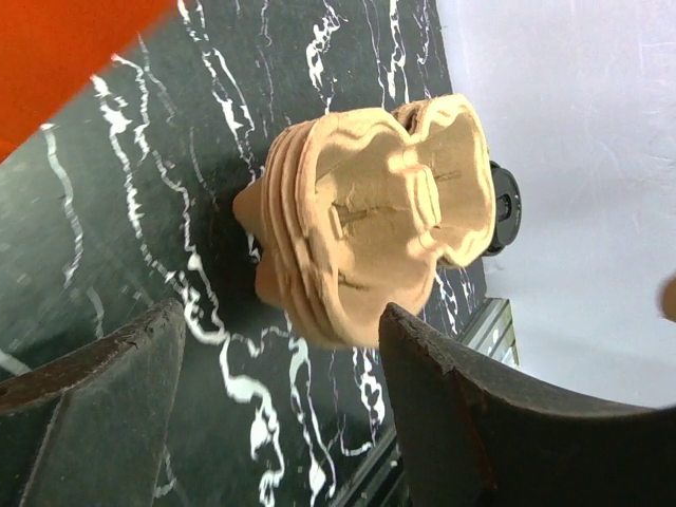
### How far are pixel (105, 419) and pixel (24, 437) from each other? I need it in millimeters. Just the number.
28

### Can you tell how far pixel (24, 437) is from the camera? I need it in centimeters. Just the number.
5.6

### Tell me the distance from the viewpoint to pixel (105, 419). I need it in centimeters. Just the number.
8.3

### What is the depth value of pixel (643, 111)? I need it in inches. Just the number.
18.5

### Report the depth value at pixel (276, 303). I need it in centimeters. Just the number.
21.7

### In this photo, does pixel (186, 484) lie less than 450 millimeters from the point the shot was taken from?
yes

